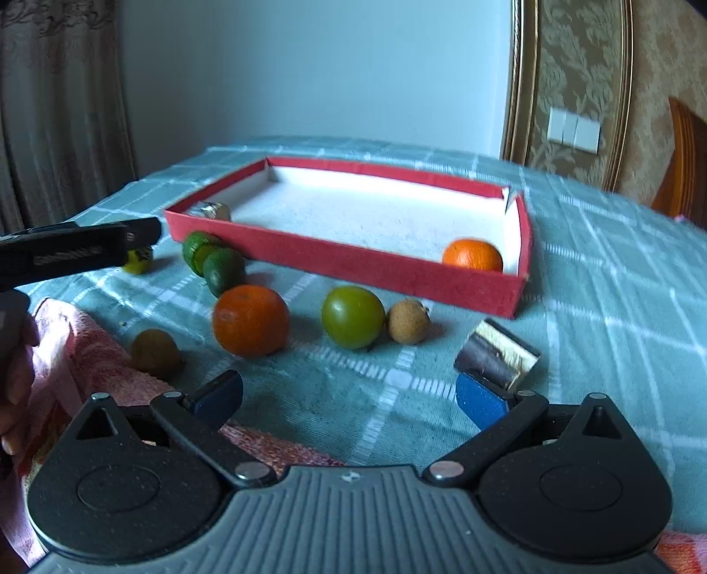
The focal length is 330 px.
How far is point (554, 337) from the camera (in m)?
0.189
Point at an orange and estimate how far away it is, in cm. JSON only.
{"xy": [473, 256], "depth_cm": 20.4}
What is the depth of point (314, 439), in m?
0.140
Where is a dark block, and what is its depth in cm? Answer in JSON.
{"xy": [496, 359], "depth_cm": 14.1}
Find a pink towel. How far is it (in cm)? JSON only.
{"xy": [89, 353], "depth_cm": 15.2}
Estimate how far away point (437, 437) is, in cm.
14.0
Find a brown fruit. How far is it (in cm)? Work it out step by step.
Position in the image: (408, 321)
Endpoints: (409, 298), (409, 345)
Apparent size = 345 − 298 = 47 px
Physical size ≈ 2.6 cm
Distance = focal length × physical size / apparent size = 330 × 2.6 / 47 = 18.3 cm
